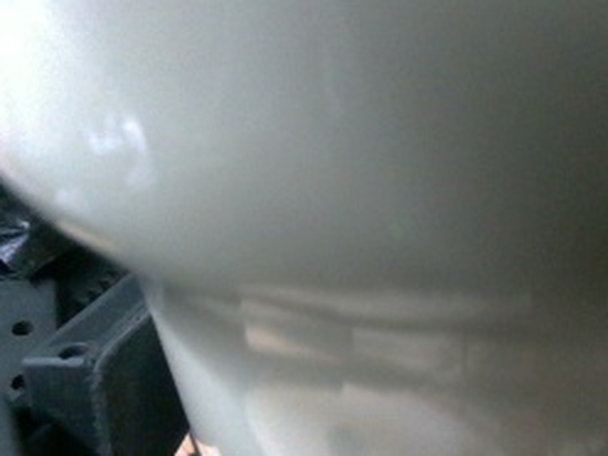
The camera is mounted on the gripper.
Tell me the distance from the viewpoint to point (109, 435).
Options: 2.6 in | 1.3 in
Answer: 2.6 in
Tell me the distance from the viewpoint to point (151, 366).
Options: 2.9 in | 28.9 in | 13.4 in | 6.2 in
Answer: 2.9 in
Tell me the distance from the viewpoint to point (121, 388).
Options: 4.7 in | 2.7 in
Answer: 2.7 in
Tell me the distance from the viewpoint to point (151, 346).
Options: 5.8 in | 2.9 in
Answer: 2.9 in
